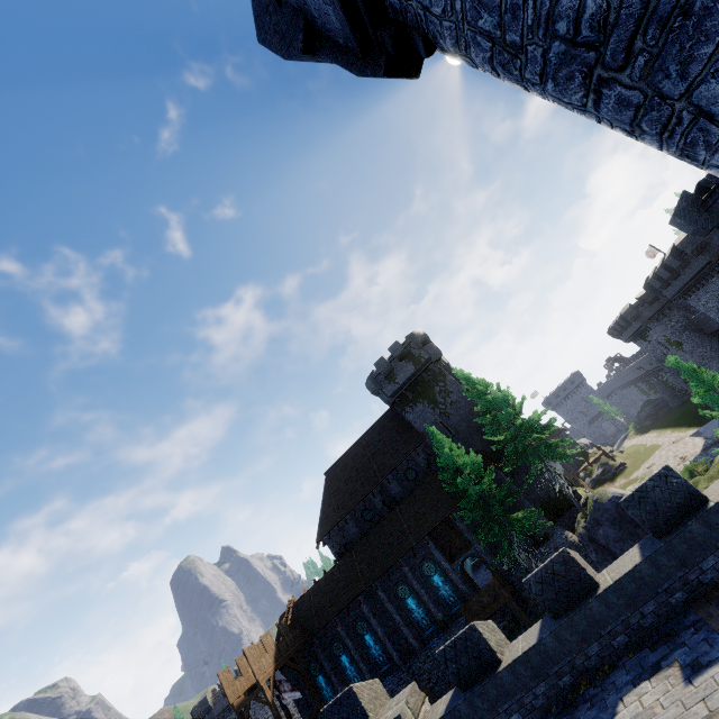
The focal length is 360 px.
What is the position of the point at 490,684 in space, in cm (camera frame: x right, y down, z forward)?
(308, 765, 846)

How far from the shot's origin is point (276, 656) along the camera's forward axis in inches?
1106

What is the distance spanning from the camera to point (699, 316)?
4375 centimetres

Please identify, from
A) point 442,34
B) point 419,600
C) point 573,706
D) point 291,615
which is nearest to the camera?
point 442,34

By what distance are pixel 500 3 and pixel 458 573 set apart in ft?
106

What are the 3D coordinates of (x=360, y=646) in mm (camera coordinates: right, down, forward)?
(47, 24115, 30203)

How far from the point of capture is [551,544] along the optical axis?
25.9 meters

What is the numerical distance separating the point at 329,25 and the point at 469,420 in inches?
1219

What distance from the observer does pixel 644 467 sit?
51250mm

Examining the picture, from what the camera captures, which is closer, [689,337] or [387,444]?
[387,444]

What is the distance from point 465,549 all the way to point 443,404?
12.2m

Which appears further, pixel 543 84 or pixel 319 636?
pixel 319 636

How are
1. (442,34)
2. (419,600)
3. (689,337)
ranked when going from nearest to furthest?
1. (442,34)
2. (419,600)
3. (689,337)

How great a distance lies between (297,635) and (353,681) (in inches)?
230

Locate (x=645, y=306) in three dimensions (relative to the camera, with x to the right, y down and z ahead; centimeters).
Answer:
(3837, -716, 4825)

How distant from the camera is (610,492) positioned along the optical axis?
23.7 m

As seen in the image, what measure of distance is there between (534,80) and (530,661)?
11.1 metres

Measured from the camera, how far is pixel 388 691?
2811 cm

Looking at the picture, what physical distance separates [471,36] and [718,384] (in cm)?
2902

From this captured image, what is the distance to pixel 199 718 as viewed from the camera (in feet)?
170

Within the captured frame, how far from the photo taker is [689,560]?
7.48 meters

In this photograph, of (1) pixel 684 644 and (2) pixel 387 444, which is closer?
(1) pixel 684 644

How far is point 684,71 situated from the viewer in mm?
3078
